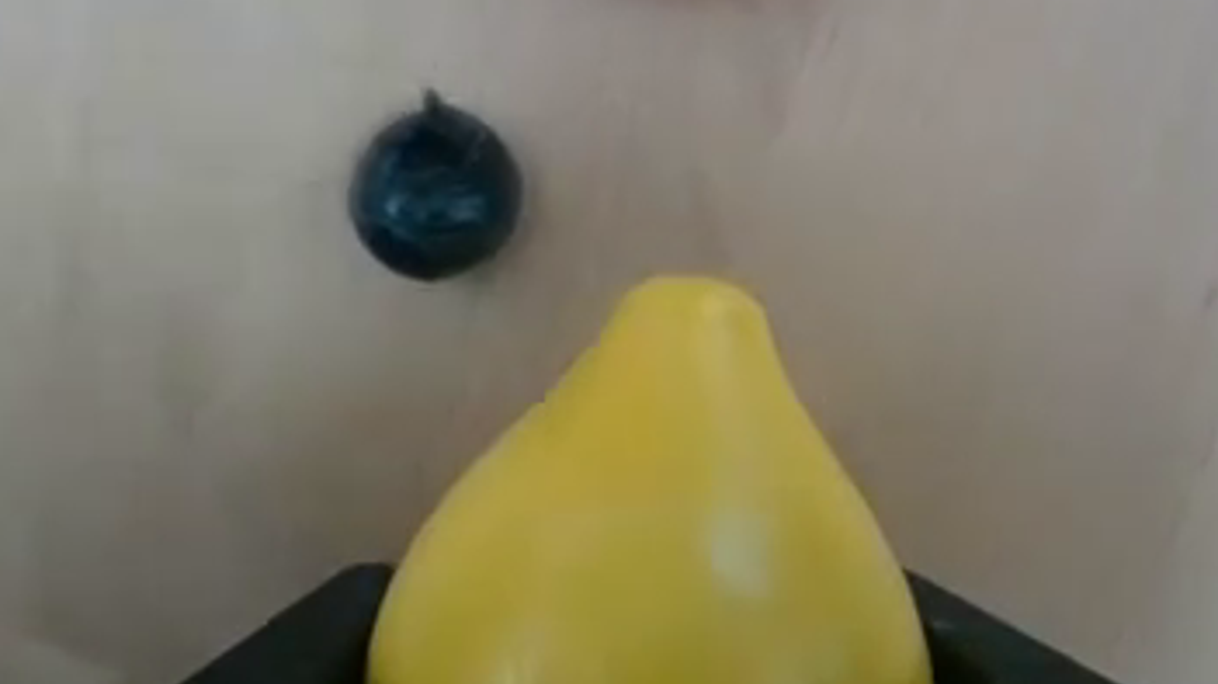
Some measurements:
### Which side of the dark berry, right or left from the camera's view, is nearer to the yellow lemon for a hand to reach in?
right

### Which direction, left or right from the camera's perspective, does the yellow lemon travel if someone pushes it directly away from the dark berry?
right

